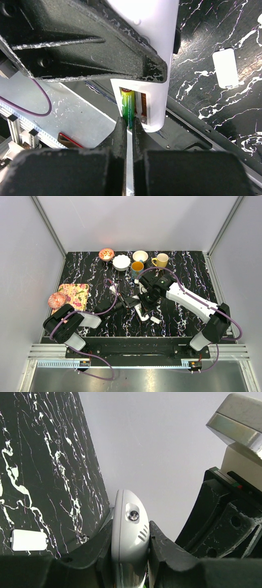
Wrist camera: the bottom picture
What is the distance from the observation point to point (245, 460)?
0.460 feet

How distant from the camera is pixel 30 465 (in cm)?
31.6

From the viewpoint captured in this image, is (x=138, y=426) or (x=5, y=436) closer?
(x=5, y=436)

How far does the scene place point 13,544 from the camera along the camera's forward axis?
244mm

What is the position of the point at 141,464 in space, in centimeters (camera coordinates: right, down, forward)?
(3.7, -9.4, 72.0)

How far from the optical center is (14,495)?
0.878 feet

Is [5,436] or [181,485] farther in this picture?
[181,485]

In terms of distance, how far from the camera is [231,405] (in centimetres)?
11.3

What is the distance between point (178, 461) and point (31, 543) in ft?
1.84

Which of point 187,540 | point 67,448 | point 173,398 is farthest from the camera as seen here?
point 173,398

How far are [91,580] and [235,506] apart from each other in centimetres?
11.5

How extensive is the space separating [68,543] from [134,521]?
1.052ft

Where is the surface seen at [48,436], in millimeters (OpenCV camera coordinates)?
(-161, -104, 386)

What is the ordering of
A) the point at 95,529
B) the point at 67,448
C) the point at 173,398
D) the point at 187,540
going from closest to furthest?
the point at 187,540
the point at 67,448
the point at 95,529
the point at 173,398

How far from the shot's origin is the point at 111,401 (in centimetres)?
66.8

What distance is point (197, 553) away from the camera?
15.4 cm

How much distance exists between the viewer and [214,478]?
155mm

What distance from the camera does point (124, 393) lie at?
2.158 ft

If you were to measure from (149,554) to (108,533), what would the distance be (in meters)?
0.03

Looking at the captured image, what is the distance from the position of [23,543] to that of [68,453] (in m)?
0.25

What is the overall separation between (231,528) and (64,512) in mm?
324

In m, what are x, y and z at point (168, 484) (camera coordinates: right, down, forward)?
(0.141, -0.021, 0.731)

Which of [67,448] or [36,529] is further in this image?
[67,448]
